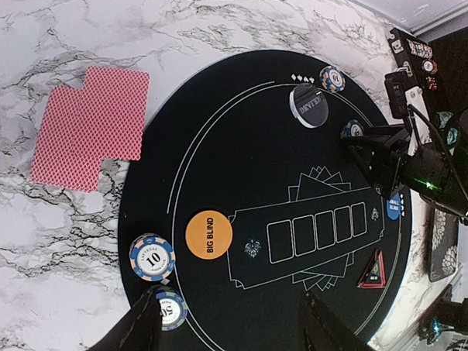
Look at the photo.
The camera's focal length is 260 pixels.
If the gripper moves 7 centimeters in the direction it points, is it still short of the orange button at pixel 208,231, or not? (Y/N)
Y

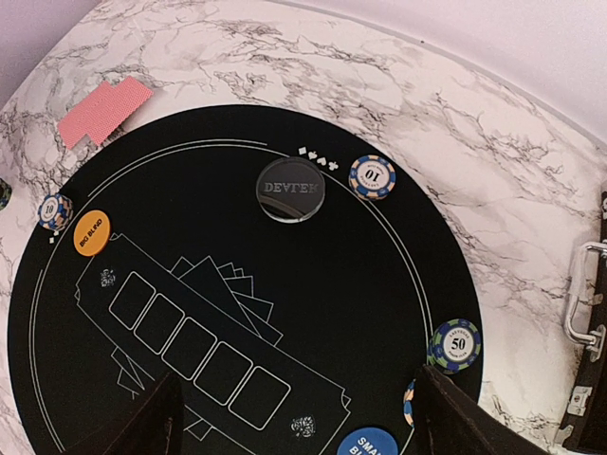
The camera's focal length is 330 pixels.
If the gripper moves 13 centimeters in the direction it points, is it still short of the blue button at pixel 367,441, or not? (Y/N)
N

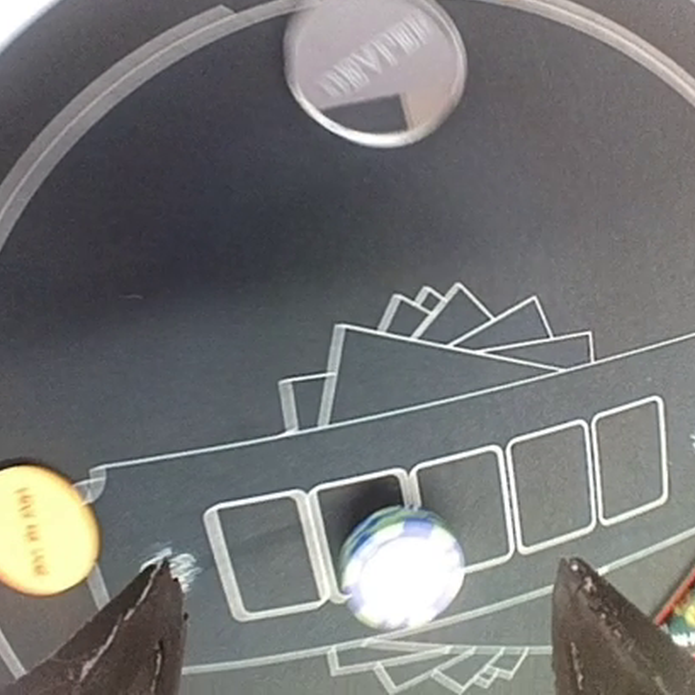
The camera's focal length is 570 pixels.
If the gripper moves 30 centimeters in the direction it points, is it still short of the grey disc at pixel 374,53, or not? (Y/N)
N

